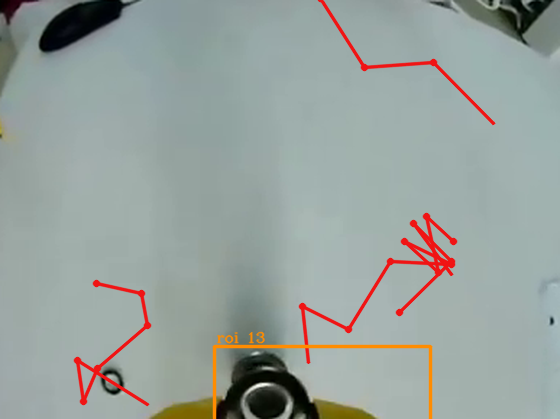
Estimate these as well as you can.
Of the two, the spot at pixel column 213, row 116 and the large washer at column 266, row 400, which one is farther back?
The spot at pixel column 213, row 116
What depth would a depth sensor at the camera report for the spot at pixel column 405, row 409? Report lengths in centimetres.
17.6 centimeters
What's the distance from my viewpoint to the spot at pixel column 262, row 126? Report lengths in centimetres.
23.9 centimeters
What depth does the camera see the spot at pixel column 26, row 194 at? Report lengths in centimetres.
20.0 centimeters
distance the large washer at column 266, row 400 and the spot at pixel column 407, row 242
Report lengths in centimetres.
16.0 centimeters
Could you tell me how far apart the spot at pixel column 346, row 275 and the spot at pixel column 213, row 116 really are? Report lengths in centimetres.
16.0 centimeters
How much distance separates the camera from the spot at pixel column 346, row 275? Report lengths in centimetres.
20.5 centimeters
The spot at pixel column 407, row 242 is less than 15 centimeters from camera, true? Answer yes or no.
No
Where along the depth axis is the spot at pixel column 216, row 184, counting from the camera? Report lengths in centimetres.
21.8 centimeters
